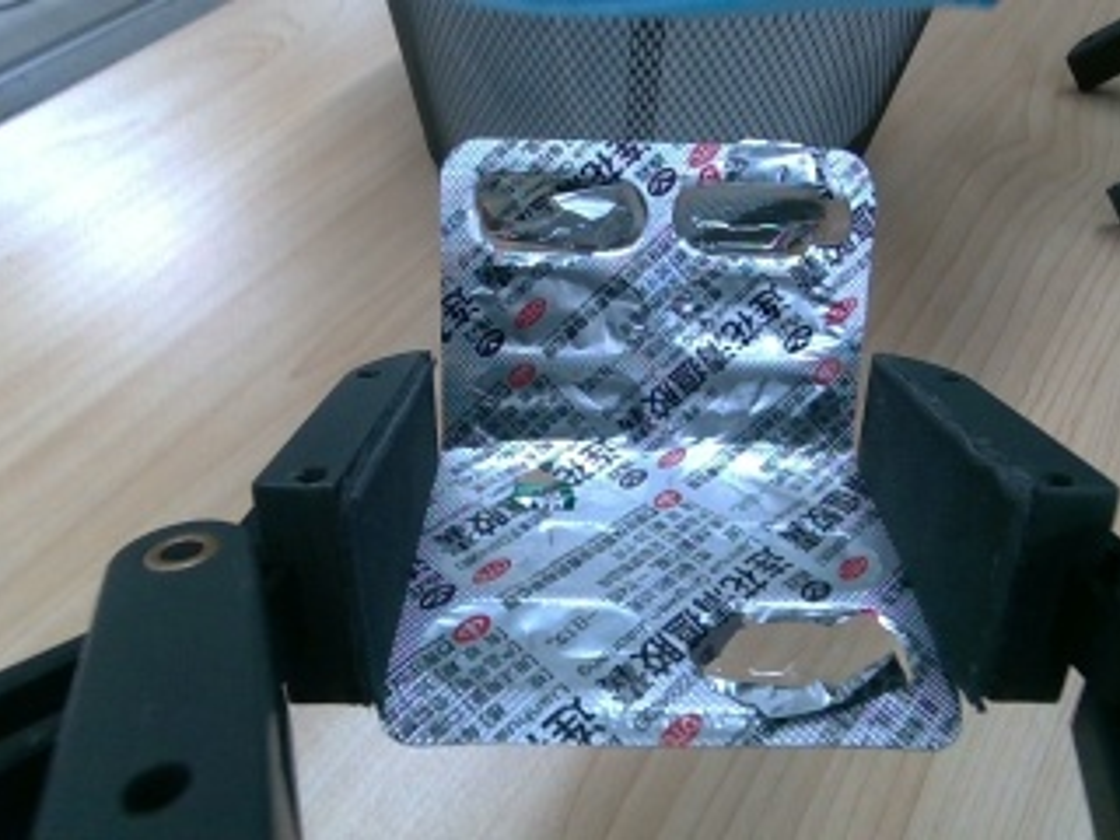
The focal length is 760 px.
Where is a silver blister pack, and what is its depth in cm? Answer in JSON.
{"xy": [656, 474], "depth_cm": 12.0}
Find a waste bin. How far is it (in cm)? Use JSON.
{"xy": [649, 68], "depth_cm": 21.3}
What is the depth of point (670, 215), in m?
0.119
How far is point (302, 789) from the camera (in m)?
0.196
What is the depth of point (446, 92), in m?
0.272
